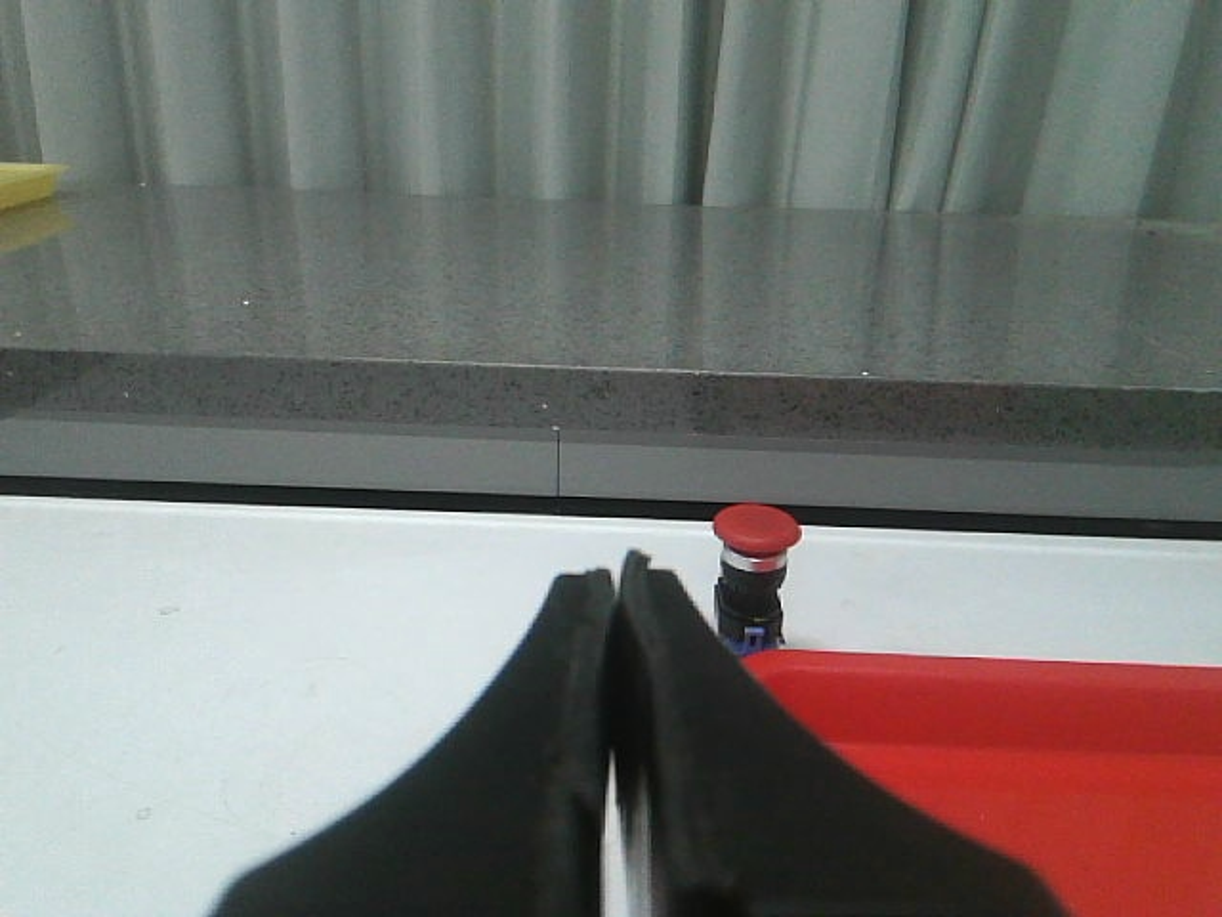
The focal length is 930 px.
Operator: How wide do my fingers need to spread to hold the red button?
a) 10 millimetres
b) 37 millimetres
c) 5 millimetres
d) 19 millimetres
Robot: b)
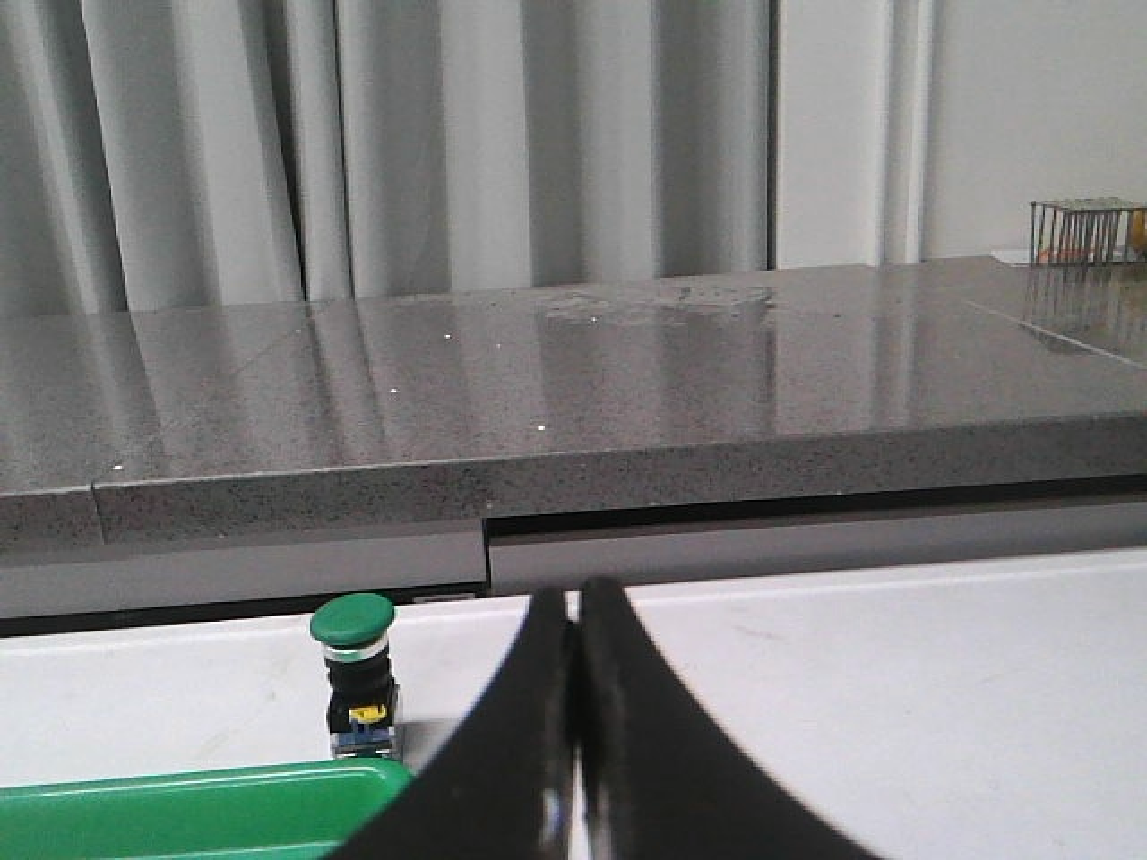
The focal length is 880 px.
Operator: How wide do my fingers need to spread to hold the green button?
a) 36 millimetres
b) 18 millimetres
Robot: a)
